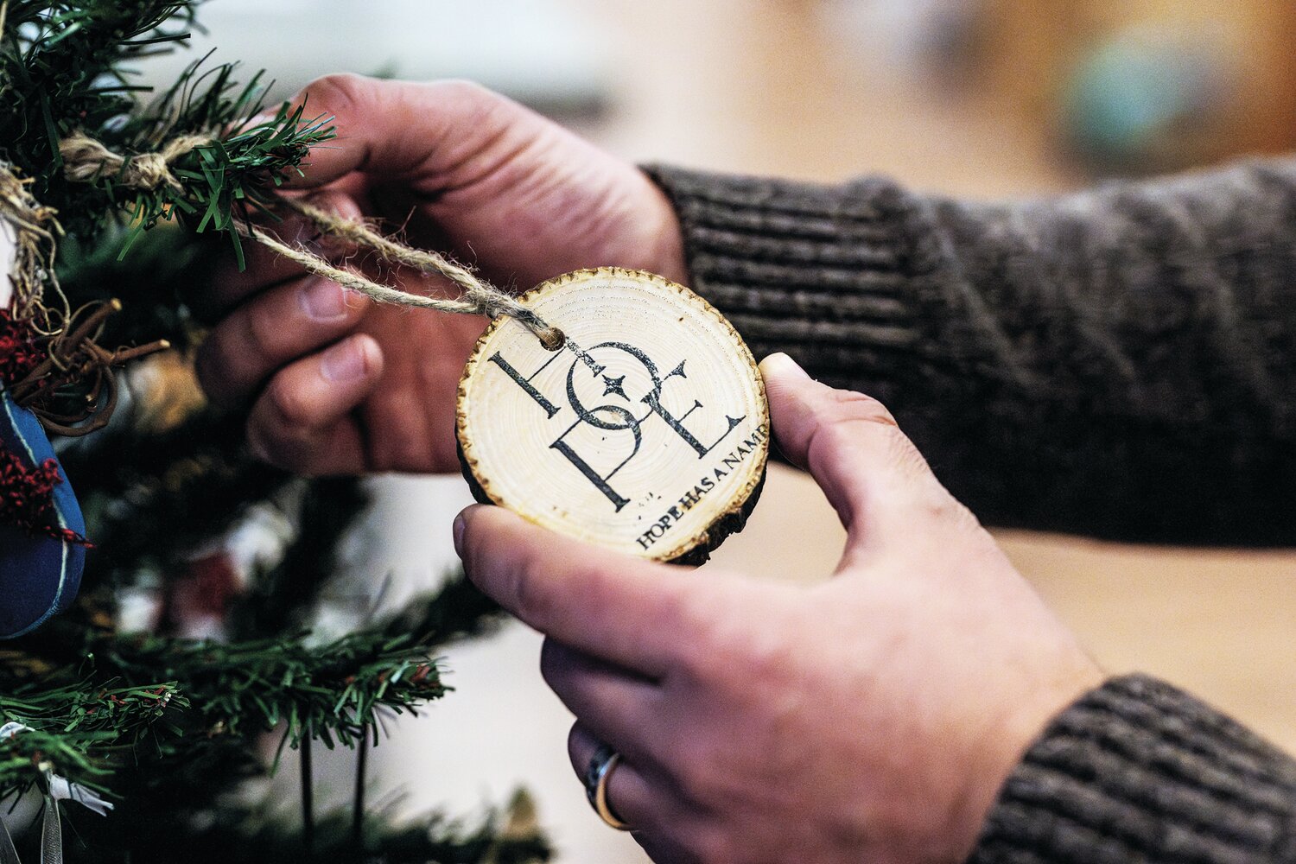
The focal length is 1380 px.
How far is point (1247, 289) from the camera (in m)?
0.453
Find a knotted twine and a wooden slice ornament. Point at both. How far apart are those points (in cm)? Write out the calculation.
Knotted twine: at (334, 225), depth ≈ 33.1 cm
Wooden slice ornament: at (617, 416), depth ≈ 31.3 cm
Difference across the image ≈ 8.2 cm
Depth difference = 33.1 − 31.3 = 1.8 cm
Straight-line distance = √(difference across the image² + depth difference²) = √(8.2² + 1.8²) = 8.4 cm
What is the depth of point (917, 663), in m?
0.277
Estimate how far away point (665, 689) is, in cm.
28.1
